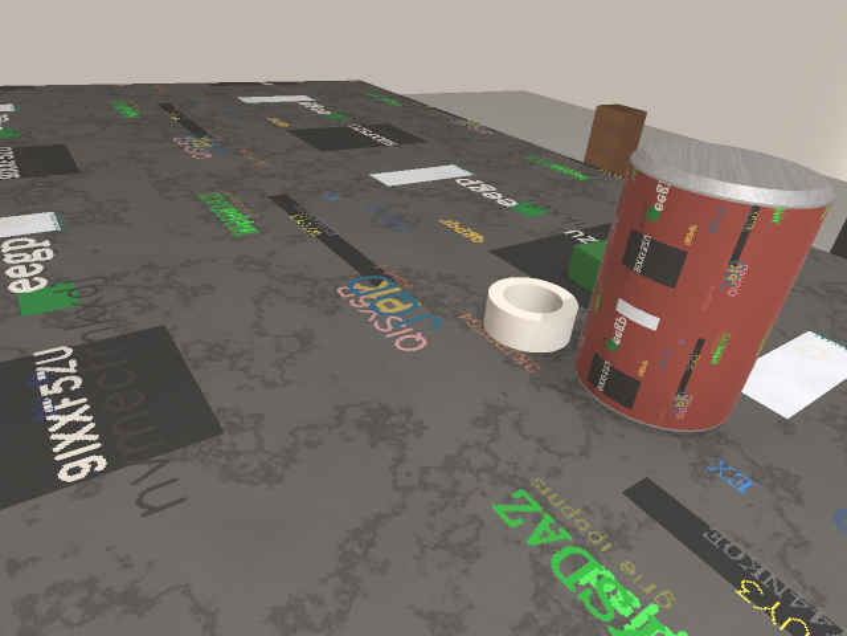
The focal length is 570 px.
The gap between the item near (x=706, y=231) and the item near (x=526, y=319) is 9 millimetres.
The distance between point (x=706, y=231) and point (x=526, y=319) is 102 millimetres.
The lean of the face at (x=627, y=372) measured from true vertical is 0 deg.
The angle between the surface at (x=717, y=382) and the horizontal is 90 deg.
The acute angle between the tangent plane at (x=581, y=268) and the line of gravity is 0 deg.
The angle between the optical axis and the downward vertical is 59 deg.
